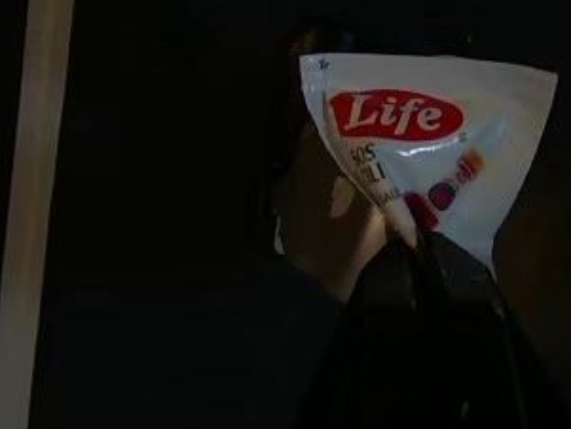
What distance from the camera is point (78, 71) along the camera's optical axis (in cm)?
54.3

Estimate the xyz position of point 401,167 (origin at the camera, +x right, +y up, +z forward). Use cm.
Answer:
(1.8, 0.7, 11.5)

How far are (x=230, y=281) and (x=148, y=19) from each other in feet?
0.656

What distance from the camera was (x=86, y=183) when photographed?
56.3 cm

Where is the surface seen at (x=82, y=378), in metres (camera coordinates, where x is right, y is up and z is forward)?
(-0.151, -0.123, 0.599)

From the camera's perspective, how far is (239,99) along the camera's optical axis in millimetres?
561

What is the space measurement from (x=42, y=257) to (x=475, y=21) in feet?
1.184

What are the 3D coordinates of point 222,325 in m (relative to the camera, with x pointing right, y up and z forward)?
(-0.047, -0.084, 0.596)

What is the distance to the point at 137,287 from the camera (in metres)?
0.583

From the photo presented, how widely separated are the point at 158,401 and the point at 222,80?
0.253 metres

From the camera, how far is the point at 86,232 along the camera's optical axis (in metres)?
0.571

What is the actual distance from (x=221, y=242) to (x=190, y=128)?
8.8 centimetres

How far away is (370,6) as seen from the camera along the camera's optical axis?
0.555 meters

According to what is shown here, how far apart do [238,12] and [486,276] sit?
19.08 inches

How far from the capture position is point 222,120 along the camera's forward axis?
1.848ft

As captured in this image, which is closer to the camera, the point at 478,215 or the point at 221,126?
the point at 478,215

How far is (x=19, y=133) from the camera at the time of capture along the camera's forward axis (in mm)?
547

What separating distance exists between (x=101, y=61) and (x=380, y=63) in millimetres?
446

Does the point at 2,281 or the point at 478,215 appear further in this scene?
the point at 2,281

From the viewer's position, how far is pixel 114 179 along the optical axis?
1.857 feet

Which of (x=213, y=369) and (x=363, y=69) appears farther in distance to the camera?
(x=213, y=369)
